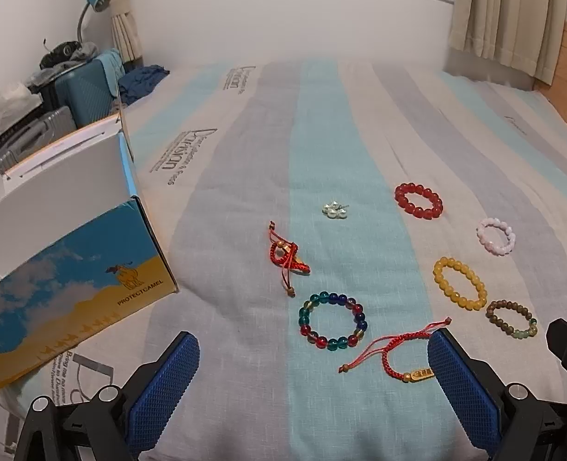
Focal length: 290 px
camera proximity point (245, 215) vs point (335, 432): Point (335, 432)
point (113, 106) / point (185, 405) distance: 123.0 cm
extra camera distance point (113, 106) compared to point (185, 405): 78.3 cm
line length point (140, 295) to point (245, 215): 16.8 cm
